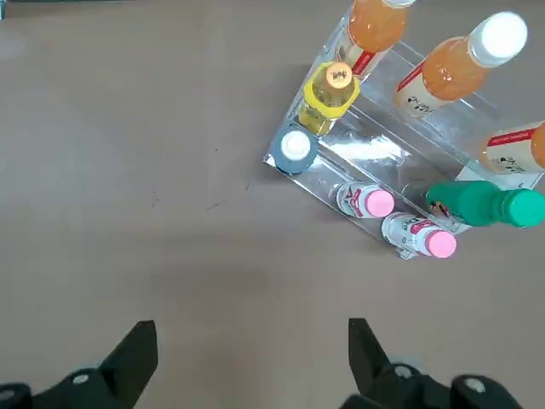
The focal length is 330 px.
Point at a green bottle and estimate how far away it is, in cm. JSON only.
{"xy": [475, 202], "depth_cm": 43.6}
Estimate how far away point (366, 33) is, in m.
0.35
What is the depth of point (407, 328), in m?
0.68
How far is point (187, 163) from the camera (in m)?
0.67
